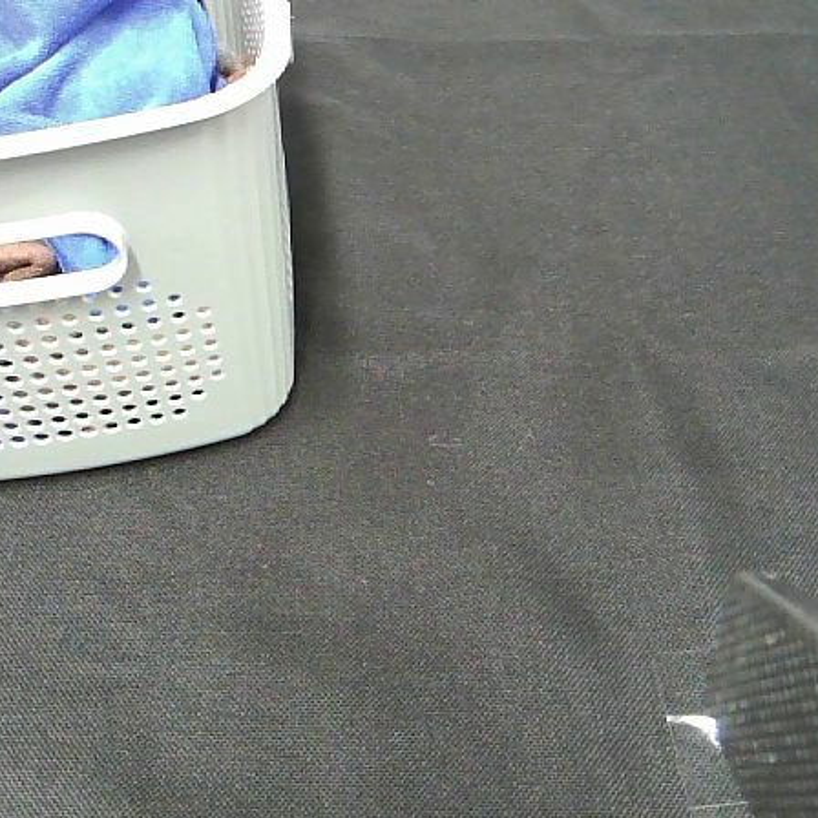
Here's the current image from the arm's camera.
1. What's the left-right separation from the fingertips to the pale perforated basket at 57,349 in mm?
Something like 119 mm to the left.
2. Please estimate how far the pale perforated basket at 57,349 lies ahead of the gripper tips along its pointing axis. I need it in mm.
Around 249 mm to go.
